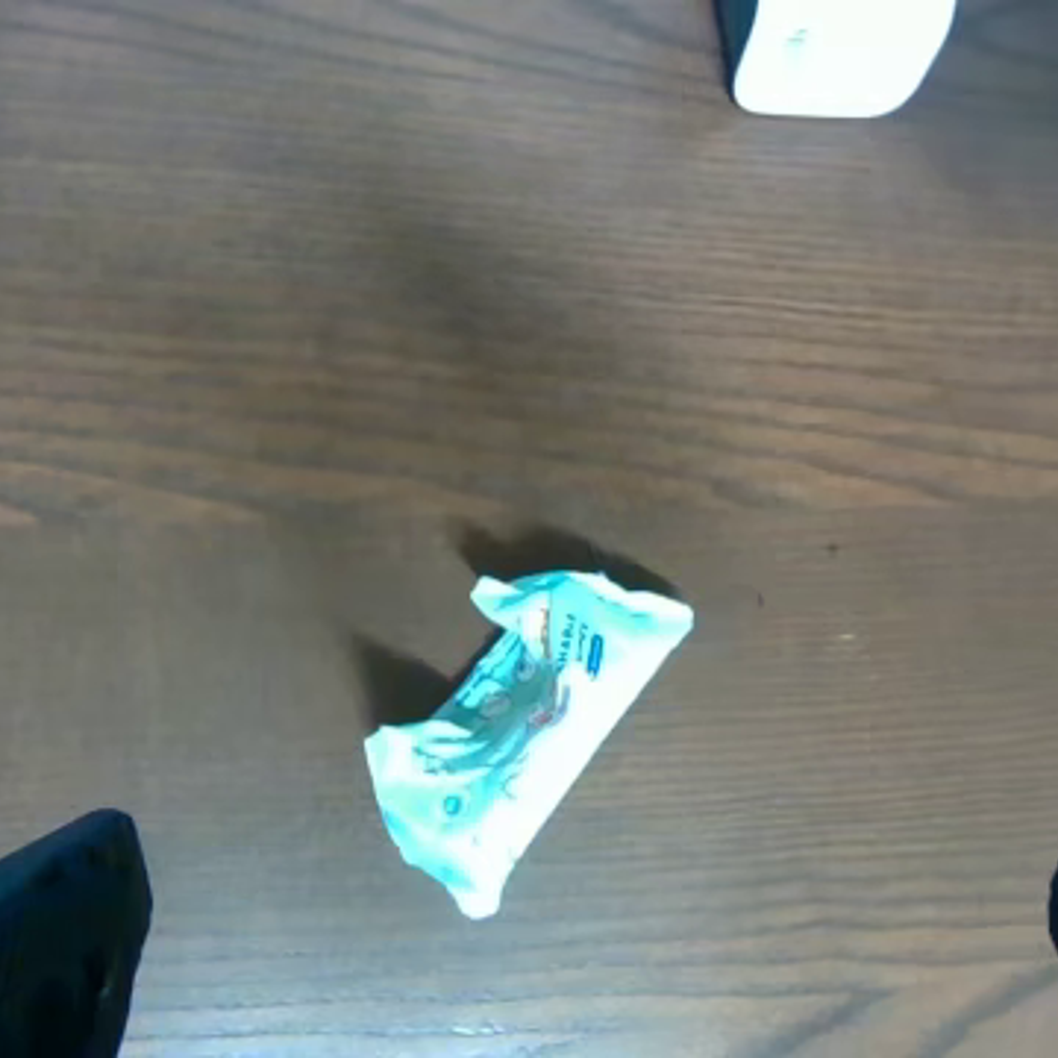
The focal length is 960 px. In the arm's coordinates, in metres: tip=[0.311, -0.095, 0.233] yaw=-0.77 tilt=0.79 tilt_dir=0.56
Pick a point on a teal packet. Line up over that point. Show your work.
Teal packet: at (474, 768)
Going straight down, the gripper lands at: (431, 838)
Offset right in the picture ≈ 0.012 m
Offset up in the picture ≈ 0.021 m
Picture right, in the arm's axes = (cos(yaw), sin(yaw)) = (cos(-0.77), sin(-0.77)) = (0.718, -0.696)
Picture up, in the arm's axes = (-sin(yaw), cos(yaw)) = (0.696, 0.718)
Move = offset right * picture right + offset up * picture up = 0.012 * (0.718, -0.696) + 0.021 * (0.696, 0.718) = (0.023, 0.007) m
Target = tip + move = (0.311, -0.095) + (0.023, 0.007) = (0.334, -0.088) m
Length of the move = sqrt(0.023^2 + 0.007^2) = 0.024 m
Lined up before the move (within 0.02 m)? 0.024 >= 0.02, so no
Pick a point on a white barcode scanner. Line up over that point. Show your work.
White barcode scanner: at (827, 57)
Going straight down, the gripper lands at: (431, 838)
Offset right in the picture ≈ 0.146 m
Offset up in the picture ≈ 0.317 m
Picture right, in the arm's axes = (cos(yaw), sin(yaw)) = (cos(-0.77), sin(-0.77)) = (0.718, -0.696)
Picture up, in the arm's axes = (-sin(yaw), cos(yaw)) = (0.696, 0.718)
Move = offset right * picture right + offset up * picture up = 0.146 * (0.718, -0.696) + 0.317 * (0.696, 0.718) = (0.325, 0.126) m
Target = tip + move = (0.311, -0.095) + (0.325, 0.126) = (0.636, 0.031) m
Length of the move = sqrt(0.325^2 + 0.126^2) = 0.349 m
Lined up before the move (within 0.02 m)? 0.349 >= 0.02, so no
